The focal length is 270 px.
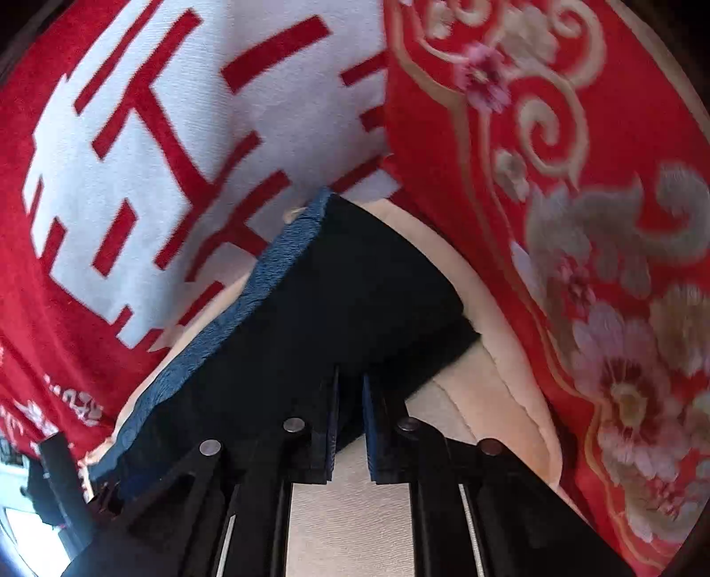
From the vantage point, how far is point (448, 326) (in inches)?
5.23

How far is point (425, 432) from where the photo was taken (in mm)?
70

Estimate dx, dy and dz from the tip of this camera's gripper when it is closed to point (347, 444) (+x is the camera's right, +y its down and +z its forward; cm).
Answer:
(-0.2, 4.5, 1.2)

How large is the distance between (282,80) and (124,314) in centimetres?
23.6

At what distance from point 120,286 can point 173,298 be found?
0.054m

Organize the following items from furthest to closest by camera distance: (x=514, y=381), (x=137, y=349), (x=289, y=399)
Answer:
(x=137, y=349) → (x=289, y=399) → (x=514, y=381)

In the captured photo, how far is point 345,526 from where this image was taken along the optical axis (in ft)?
0.398

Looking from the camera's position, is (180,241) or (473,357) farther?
(180,241)

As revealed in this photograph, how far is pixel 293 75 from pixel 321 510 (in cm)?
26.3

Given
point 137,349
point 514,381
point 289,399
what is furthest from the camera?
point 137,349

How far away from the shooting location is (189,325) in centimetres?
24.8

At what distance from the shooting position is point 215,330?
0.728 feet

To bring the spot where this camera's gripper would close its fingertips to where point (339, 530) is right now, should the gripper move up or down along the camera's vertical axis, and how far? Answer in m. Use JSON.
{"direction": "down", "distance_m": 0.100}

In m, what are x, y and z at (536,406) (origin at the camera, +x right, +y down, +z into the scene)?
(0.094, 0.052, 0.105)

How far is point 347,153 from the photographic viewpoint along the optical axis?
178mm

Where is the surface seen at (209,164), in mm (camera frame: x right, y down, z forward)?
(-87, -86, 140)

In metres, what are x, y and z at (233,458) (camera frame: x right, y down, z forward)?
(-0.032, 0.044, 0.063)

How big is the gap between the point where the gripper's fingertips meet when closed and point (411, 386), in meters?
0.033

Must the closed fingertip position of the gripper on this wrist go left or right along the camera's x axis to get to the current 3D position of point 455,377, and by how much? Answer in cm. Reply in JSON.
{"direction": "right", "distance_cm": 5.3}

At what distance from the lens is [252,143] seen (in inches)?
5.67

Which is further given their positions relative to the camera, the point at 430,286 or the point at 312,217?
the point at 312,217

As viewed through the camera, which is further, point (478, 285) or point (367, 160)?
point (367, 160)

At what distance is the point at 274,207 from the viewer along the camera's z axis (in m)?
0.195

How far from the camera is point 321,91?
13.2cm

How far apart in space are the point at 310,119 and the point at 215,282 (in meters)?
0.162

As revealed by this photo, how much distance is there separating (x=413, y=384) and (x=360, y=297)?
0.187ft

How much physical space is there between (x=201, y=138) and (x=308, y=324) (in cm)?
13.7
